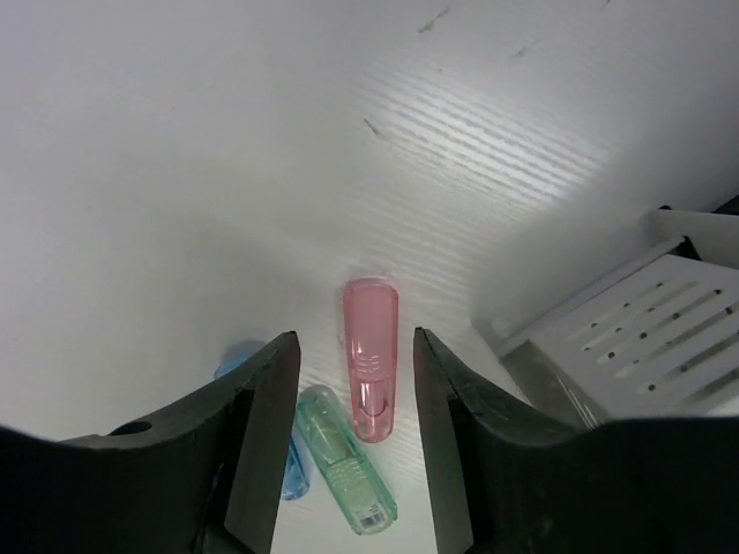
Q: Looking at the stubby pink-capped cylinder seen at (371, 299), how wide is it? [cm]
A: 2.5
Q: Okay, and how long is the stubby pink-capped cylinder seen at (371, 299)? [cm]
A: 8.9
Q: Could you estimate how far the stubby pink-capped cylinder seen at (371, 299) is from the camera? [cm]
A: 23.2
